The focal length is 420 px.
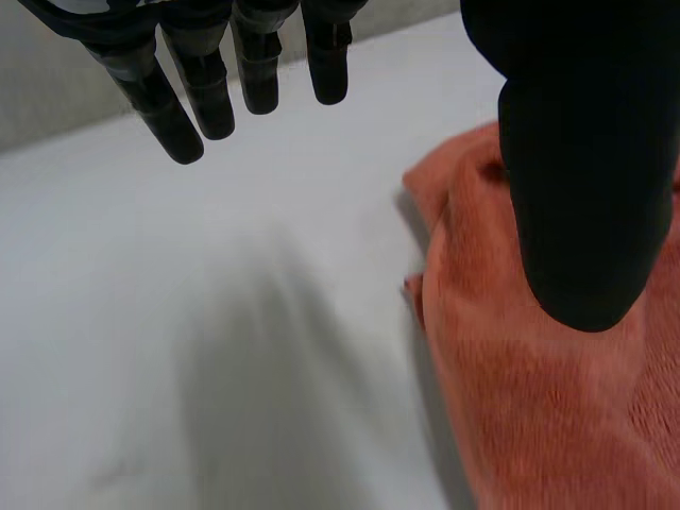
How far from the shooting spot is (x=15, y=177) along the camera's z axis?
476 mm

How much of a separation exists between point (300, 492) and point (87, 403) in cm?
13.4

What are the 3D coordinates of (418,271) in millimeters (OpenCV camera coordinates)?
(49, 8, 266)

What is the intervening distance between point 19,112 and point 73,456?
0.505m

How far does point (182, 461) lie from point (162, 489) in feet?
0.044

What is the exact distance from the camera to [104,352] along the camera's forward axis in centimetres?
25.4

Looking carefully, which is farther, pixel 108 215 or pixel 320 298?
pixel 108 215

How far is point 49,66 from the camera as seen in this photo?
1.641ft

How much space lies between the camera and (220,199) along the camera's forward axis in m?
0.362

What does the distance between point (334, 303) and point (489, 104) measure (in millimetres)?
306

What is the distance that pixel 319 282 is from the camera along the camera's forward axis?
0.269 meters

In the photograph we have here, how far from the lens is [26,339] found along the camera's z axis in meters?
0.275

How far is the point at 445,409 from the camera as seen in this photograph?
7.72 inches

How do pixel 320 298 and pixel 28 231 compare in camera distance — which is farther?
pixel 28 231

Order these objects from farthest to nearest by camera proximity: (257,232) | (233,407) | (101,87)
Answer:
1. (101,87)
2. (257,232)
3. (233,407)

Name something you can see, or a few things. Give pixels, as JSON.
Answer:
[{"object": "towel", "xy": [531, 405]}]

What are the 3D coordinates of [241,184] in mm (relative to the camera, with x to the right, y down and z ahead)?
(-90, -67, 376)

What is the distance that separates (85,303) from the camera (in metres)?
0.290
